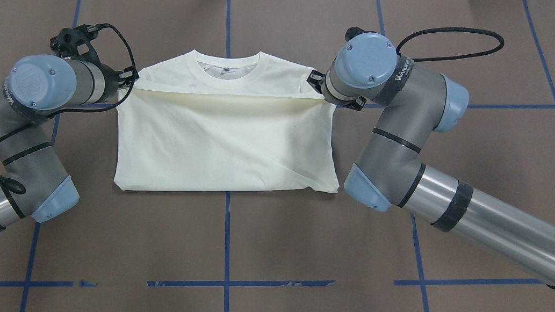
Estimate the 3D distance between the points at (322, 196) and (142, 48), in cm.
57.5
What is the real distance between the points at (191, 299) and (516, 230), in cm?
55.6
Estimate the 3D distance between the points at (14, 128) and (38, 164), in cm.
6.3
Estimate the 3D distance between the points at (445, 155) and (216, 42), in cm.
61.5
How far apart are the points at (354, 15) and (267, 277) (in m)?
0.71
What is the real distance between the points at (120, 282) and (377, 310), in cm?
51.6
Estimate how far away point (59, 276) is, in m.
0.76
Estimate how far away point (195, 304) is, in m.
0.74
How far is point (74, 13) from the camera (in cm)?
98.6
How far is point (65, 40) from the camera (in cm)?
67.3
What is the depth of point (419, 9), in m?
1.01
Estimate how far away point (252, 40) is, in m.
0.97
